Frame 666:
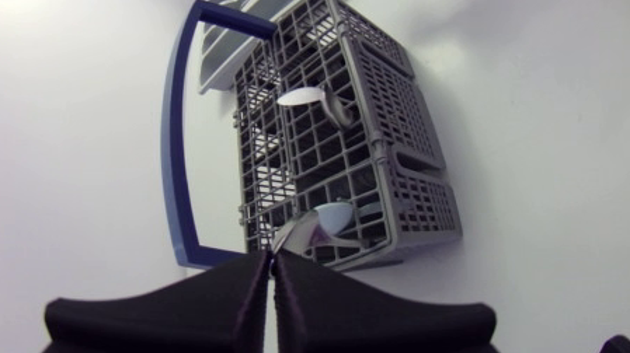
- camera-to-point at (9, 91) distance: 45.8 cm.
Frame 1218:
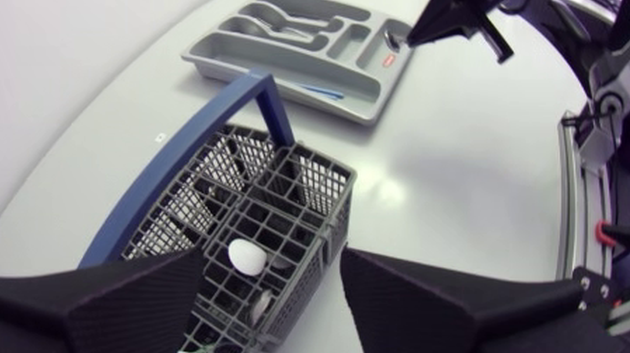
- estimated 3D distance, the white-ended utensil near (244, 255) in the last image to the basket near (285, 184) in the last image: 8.3 cm.
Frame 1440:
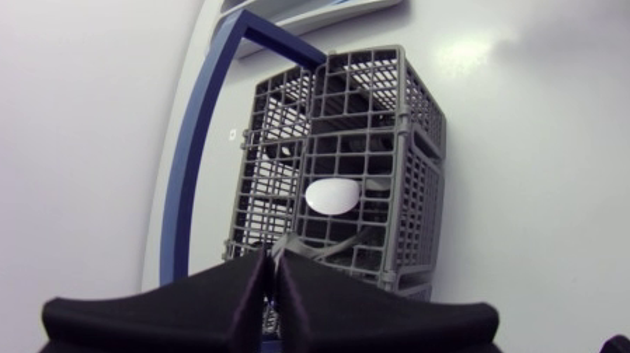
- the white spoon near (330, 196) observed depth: 17.7 cm.
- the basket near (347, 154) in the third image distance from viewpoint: 20.5 cm.
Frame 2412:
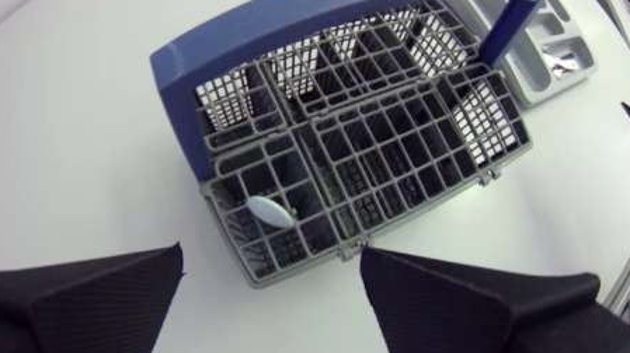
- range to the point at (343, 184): 17.0 cm.
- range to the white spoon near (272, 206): 14.0 cm.
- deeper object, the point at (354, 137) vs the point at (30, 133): The point at (30, 133).
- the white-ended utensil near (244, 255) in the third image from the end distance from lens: 19.7 cm.
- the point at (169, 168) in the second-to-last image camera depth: 61.2 cm.
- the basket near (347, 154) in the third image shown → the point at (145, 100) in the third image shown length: 61.7 cm.
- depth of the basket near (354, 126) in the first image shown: 19.4 cm.
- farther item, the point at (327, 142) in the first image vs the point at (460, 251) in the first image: The point at (460, 251) in the first image.
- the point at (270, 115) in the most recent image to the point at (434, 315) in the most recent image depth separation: 11.1 cm.
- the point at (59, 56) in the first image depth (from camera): 58.0 cm.
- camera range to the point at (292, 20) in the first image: 26.2 cm.
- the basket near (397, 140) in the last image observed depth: 17.9 cm.
